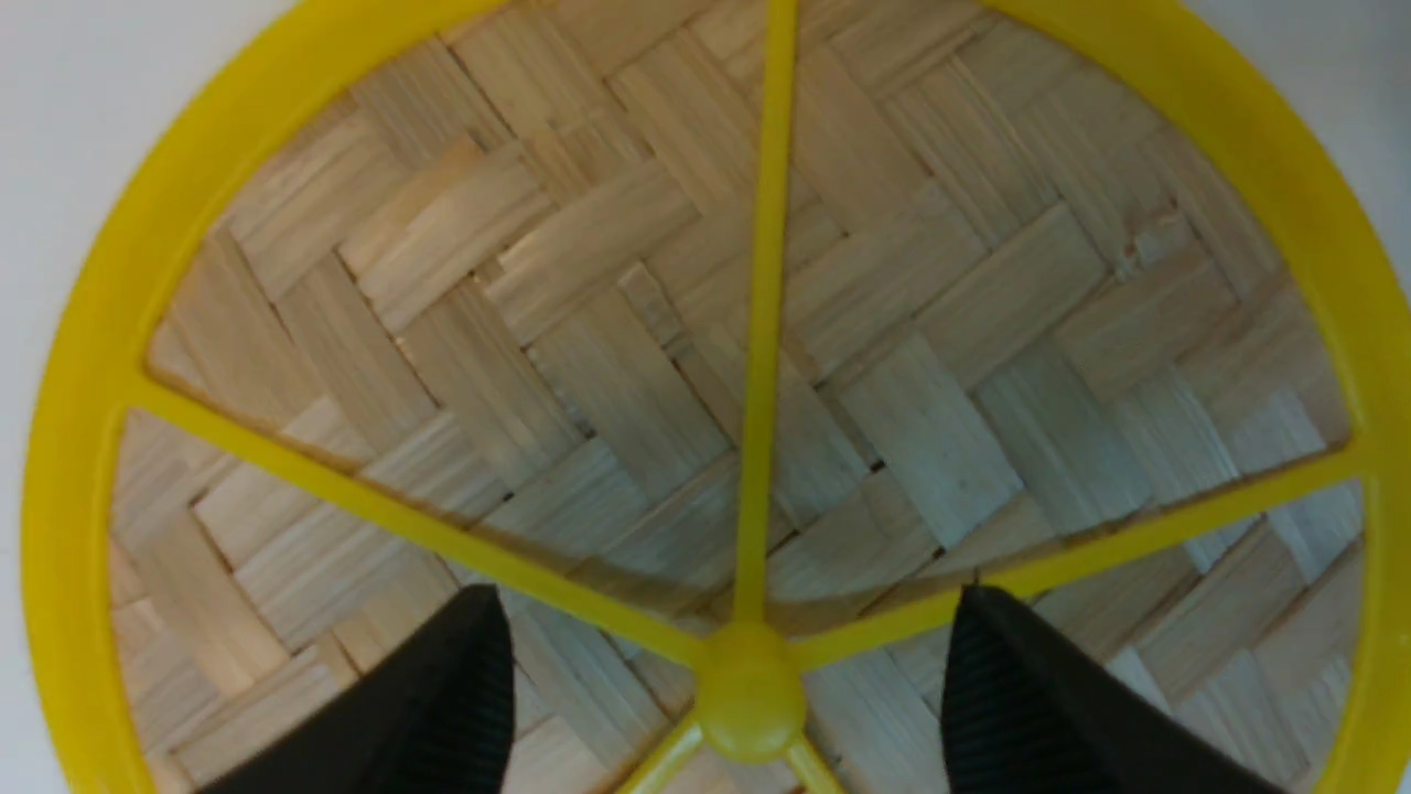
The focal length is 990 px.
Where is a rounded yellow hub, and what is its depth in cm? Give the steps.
Pixel: (752, 704)
Endpoints: (697, 693), (804, 693)
Span in the image = 804 - 697 = 107 px
Real span ~ 1.4 cm
Distance = focal length * real span / span in the image = 990 * 1.4 / 107 = 13.0 cm
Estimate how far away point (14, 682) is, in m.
0.169
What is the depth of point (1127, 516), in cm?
14.6
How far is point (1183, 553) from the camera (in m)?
0.148
